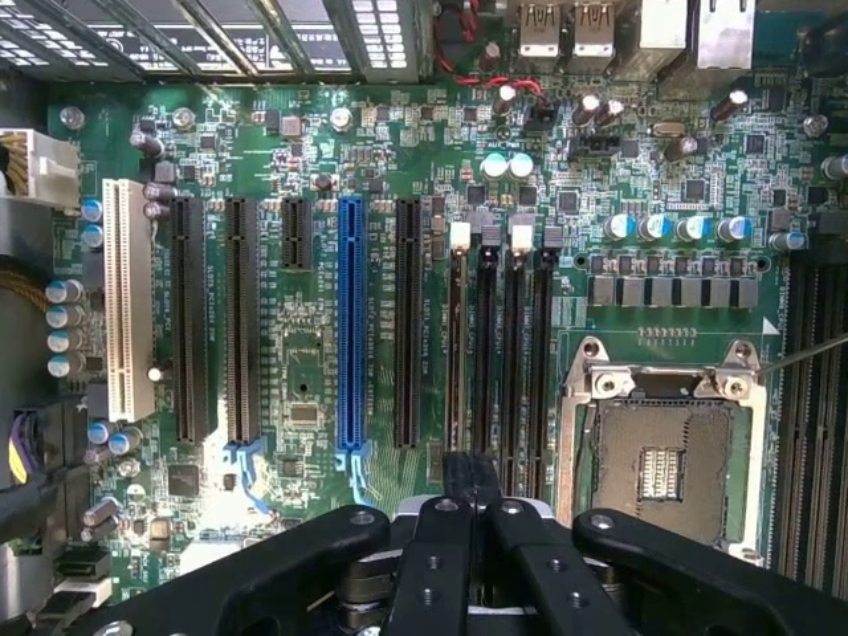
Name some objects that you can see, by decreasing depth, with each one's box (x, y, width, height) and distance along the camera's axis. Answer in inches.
1. white plastic connector: [54, 576, 59, 32]; 7.8 in
2. green motherboard: [49, 73, 778, 525]; 7.5 in
3. white plastic connector: [102, 179, 53, 244]; 7.0 in
4. white plastic connector: [449, 221, 23, 31]; 6.8 in
5. white plastic connector: [510, 224, 24, 30]; 6.7 in
6. white plastic connector: [0, 129, 80, 83]; 6.7 in

